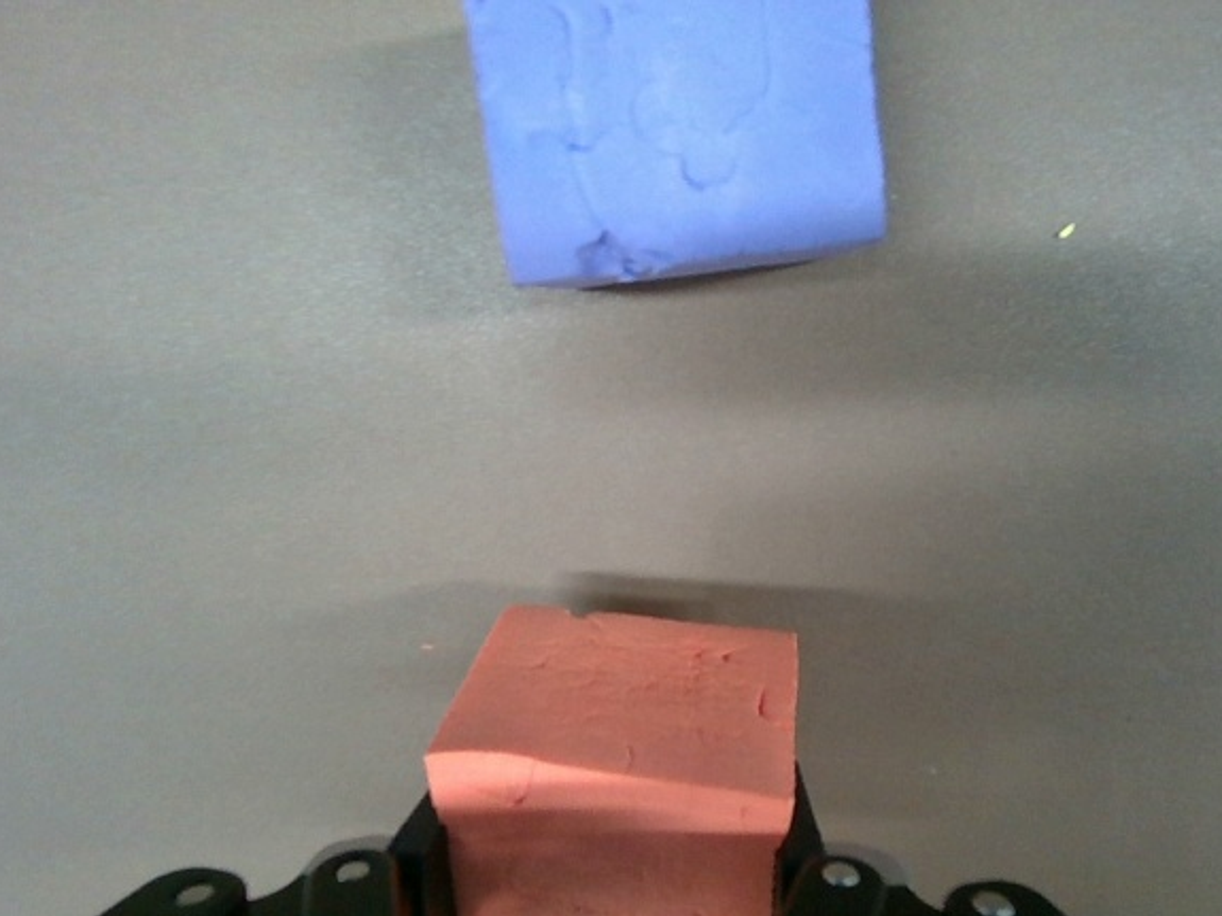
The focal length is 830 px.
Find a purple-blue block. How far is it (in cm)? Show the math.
Location: (674, 137)
Edges: (490, 146), (874, 114)
Span in pixels = sqrt((874 - 490)^2 + (146 - 114)^2) = 385 px
Physical span ≈ 5.9 cm
Depth = focal length * physical span / span in pixels = 830 * 5.9 / 385 = 12.7 cm
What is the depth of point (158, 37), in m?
0.18
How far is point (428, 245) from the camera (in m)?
0.19
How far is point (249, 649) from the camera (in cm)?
21.9
